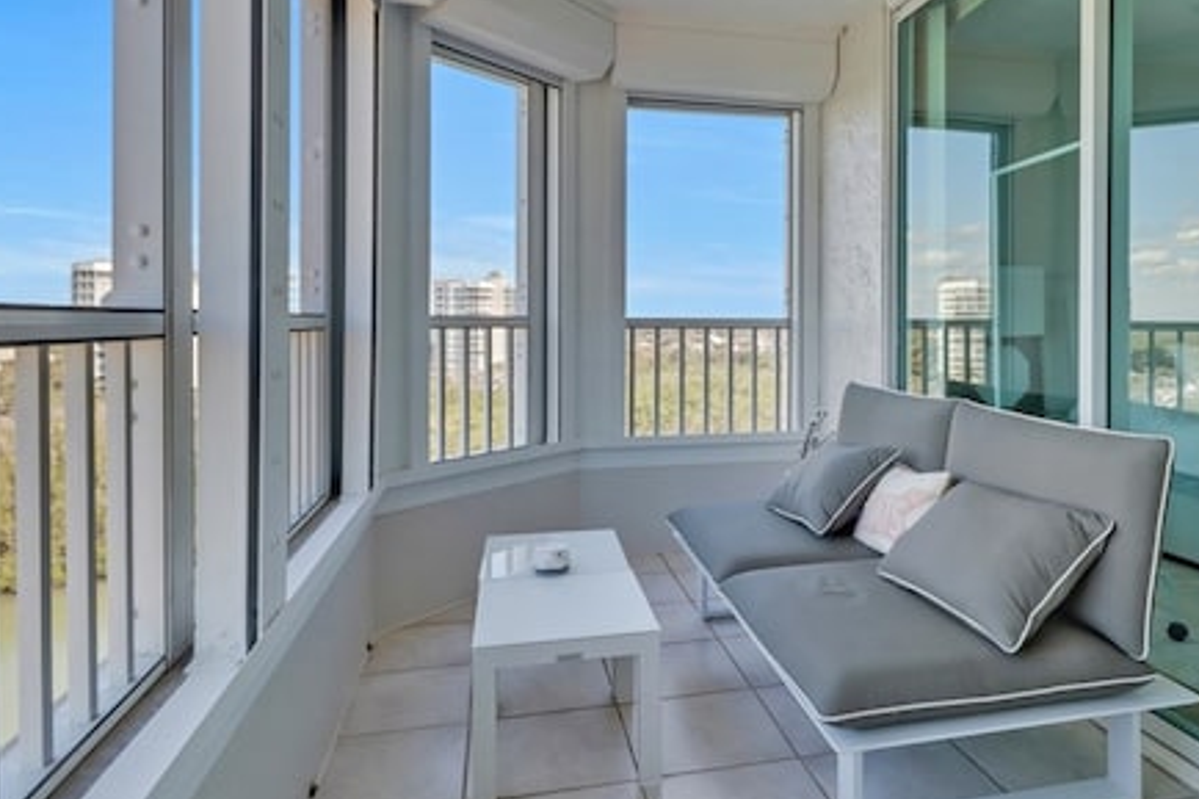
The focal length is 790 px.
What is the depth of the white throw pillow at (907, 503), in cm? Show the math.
Edge pixels: (944, 471), (868, 548)
True size ≈ 35.7 cm
Apparent size = √((944 - 868)² + (548 - 471)²) = 108 px
Depth = focal length × true size / apparent size = 790 × 35.7 / 108 = 261.1 cm
